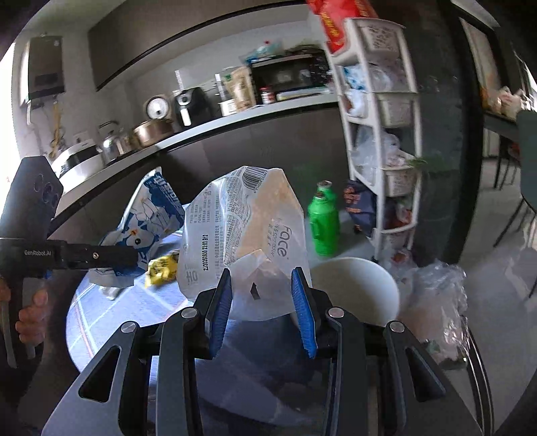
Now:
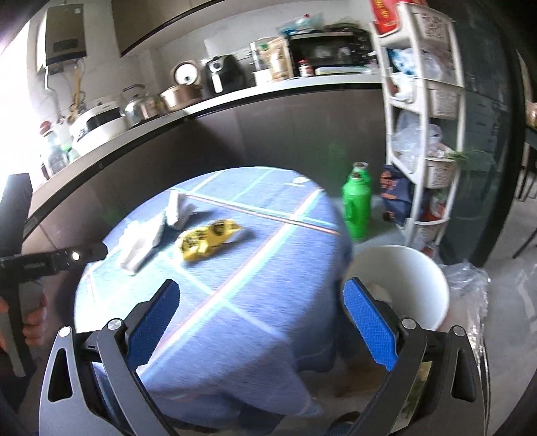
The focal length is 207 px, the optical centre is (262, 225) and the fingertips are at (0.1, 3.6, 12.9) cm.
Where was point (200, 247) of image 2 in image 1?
[163, 273]
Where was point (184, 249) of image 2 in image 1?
[151, 275]
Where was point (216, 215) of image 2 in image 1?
[179, 245]
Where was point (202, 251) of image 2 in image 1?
[165, 276]
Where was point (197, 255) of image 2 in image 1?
[162, 280]
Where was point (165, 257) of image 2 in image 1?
[138, 283]
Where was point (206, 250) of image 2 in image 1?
[169, 275]
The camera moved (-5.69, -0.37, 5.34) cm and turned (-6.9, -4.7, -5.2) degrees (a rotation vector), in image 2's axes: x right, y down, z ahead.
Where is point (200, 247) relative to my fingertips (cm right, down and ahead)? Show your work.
Same point in image 1: (163, 273)
Lens distortion: too large to triangulate
Estimated depth ≈ 28.3 cm
Right of the camera ≈ -8.8 cm
Down from the camera ≈ 3.1 cm
Offset = (right, down, depth) - fingertips = (-8.8, 3.1, 28.3) - (0.1, 3.6, 12.9) = (-8.9, -0.5, 15.4) cm
If I closed now, would that point be between the fingertips? no
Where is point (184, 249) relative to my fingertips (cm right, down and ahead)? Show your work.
Same point in image 1: (151, 275)
Lens distortion: too large to triangulate
Estimated depth ≈ 28.4 cm
Right of the camera ≈ -11.4 cm
Down from the camera ≈ 3.4 cm
Offset = (right, down, depth) - fingertips = (-11.4, 3.4, 28.4) - (0.1, 3.6, 12.9) = (-11.5, -0.2, 15.5) cm
If I closed now, would that point be between the fingertips? no
